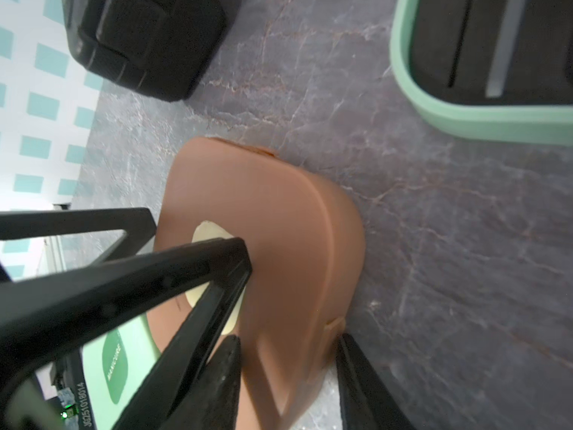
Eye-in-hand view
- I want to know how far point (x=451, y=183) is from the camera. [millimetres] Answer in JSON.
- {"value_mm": 82}
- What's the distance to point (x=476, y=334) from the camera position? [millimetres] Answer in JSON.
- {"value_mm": 77}
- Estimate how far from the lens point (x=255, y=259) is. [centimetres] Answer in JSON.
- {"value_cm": 10.4}
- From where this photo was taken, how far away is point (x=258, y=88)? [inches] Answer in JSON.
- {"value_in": 5.5}
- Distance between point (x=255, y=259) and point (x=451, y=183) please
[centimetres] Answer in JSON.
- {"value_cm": 7.5}
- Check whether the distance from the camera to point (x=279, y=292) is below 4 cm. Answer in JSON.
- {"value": false}
